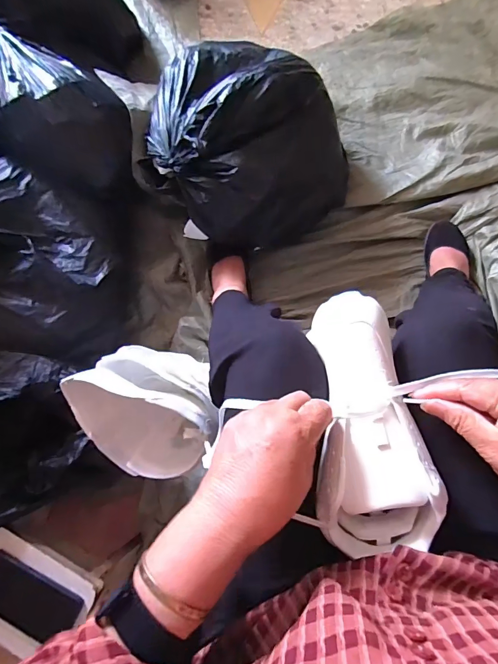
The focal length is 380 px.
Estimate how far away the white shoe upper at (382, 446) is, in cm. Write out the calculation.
Opposite edges: (353, 290), (383, 552)
Actual size ≈ 25.5 cm
Size in the image = √((383 − 353)² + (552 − 290)²) = 264 px
Depth = focal length × actual size / size in the image = 380 × 25.5 / 264 = 36.7 cm
